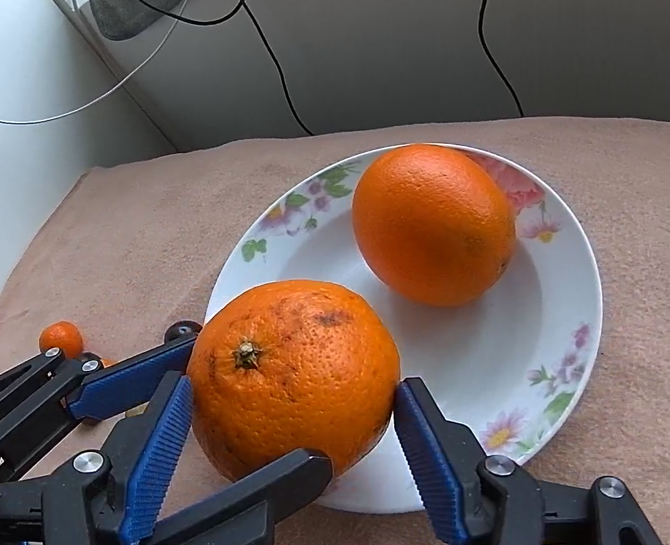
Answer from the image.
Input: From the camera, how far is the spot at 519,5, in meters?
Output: 0.277 meters
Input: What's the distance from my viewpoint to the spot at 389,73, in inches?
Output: 15.1 inches
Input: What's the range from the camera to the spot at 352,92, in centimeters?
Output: 41.8 centimeters
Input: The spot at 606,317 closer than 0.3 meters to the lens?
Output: yes
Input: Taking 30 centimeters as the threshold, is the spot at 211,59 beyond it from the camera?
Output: yes
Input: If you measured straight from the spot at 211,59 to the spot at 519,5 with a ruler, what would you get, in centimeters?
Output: 34.5 centimeters
